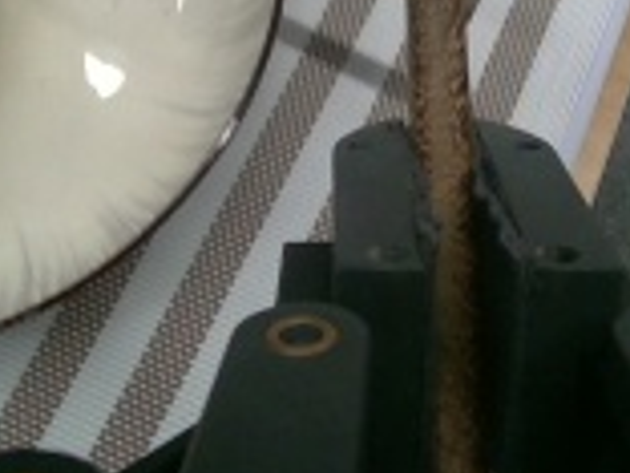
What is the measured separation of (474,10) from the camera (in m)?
0.232

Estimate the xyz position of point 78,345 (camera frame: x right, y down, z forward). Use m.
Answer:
(-0.055, 0.025, 0.211)

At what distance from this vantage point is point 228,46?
0.692ft

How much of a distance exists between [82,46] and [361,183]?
0.483ft

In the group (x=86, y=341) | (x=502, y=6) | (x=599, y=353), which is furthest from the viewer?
(x=502, y=6)

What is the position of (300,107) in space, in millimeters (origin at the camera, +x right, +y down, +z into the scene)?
(-3, -34, 225)

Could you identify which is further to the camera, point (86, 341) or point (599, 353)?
point (86, 341)

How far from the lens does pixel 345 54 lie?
22.9 centimetres

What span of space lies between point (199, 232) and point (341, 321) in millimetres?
147

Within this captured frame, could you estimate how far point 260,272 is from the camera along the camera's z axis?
0.707 ft

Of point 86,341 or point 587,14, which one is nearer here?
point 86,341

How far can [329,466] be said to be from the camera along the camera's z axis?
0.194ft

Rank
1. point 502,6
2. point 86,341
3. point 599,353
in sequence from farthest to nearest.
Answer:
point 502,6, point 86,341, point 599,353

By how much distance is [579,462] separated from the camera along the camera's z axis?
0.264ft

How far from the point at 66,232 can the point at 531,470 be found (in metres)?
0.147

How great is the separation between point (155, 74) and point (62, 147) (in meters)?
0.028

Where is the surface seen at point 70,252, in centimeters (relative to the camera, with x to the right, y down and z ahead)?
(-5.4, 0.3, 19.8)

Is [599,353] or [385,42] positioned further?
[385,42]

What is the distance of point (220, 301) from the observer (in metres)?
0.214

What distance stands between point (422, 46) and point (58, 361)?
0.448 feet

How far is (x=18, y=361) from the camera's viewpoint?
0.690ft

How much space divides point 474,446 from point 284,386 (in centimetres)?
2.8

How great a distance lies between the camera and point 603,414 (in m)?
0.076
